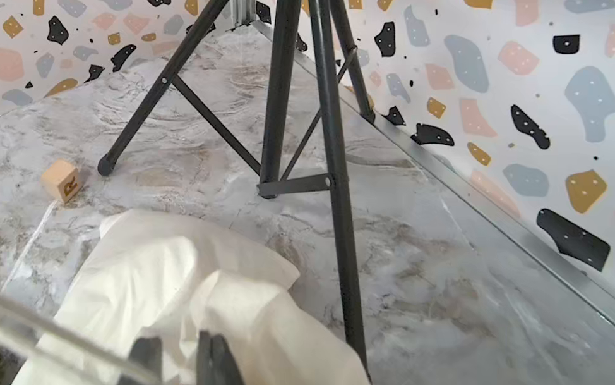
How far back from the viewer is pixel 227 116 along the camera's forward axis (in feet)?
1.798

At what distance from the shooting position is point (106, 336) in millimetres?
277

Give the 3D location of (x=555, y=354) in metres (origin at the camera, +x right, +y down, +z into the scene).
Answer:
(0.178, 0.110, 0.418)

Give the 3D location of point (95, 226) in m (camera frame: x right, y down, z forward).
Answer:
(-0.222, 0.036, 0.417)

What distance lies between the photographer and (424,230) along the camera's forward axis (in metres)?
0.473

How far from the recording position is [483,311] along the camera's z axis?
43.0cm

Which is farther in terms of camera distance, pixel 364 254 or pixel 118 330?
pixel 364 254

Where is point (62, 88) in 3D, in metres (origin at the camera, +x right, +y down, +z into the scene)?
(-0.396, -0.154, 0.606)

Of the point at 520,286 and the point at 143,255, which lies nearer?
the point at 143,255

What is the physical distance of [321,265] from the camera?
429 millimetres

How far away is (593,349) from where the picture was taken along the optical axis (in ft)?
1.404

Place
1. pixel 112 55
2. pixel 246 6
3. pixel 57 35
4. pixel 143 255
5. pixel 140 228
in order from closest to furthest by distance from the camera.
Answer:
pixel 143 255, pixel 140 228, pixel 57 35, pixel 112 55, pixel 246 6

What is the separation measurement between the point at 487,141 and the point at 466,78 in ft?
0.215

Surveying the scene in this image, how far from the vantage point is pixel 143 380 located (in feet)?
0.259

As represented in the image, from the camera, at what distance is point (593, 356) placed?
42.4 cm

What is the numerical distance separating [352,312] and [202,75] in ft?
1.289

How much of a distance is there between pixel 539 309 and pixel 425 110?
216 mm

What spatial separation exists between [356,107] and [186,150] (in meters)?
0.231

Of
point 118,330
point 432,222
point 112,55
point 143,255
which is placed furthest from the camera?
point 112,55

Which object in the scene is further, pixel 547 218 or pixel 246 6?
pixel 246 6

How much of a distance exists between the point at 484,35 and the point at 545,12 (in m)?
0.055

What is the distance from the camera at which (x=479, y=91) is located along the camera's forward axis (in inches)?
19.32

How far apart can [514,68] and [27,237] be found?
1.649 feet
